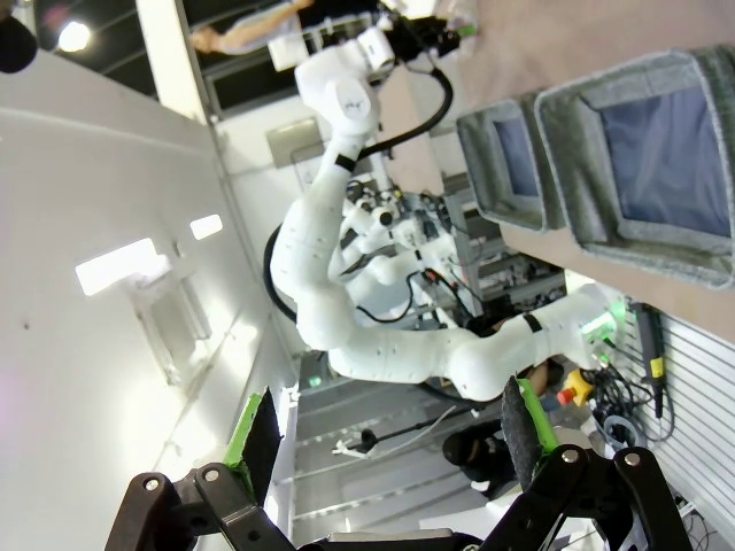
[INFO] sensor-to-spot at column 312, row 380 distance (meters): 5.49
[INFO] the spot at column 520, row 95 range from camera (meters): 0.60
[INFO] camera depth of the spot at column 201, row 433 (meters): 2.56
